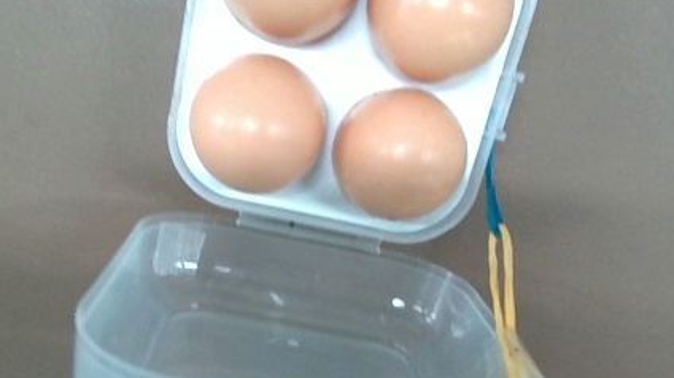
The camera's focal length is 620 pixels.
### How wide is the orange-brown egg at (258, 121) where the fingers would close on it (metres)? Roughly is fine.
~0.04 m

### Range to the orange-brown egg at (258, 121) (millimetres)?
~175 mm

